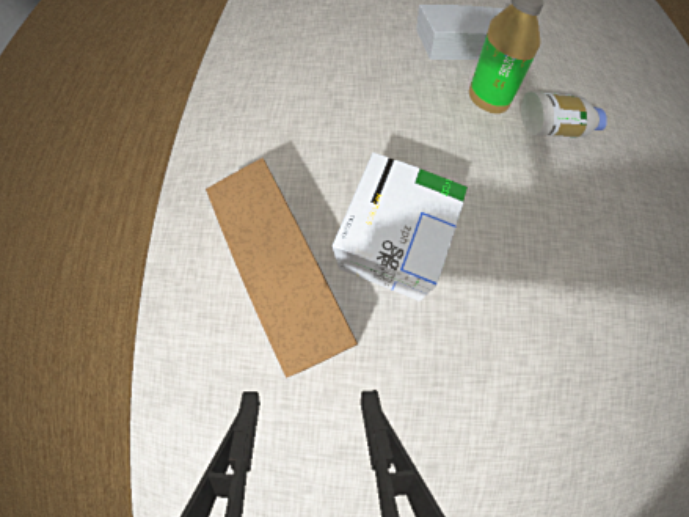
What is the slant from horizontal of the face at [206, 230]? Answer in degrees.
0

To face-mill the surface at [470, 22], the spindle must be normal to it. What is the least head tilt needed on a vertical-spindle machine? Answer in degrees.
0

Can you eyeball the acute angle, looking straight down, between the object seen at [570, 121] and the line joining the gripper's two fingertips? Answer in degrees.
4

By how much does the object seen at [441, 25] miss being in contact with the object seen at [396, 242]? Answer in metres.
0.218

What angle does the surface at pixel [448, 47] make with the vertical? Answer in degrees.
0

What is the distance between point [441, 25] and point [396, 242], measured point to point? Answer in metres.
0.306

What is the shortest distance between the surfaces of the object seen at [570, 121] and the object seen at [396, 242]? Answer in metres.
0.157

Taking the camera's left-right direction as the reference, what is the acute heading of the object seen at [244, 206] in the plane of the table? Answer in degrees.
63

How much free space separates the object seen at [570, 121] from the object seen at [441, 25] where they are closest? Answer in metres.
0.088

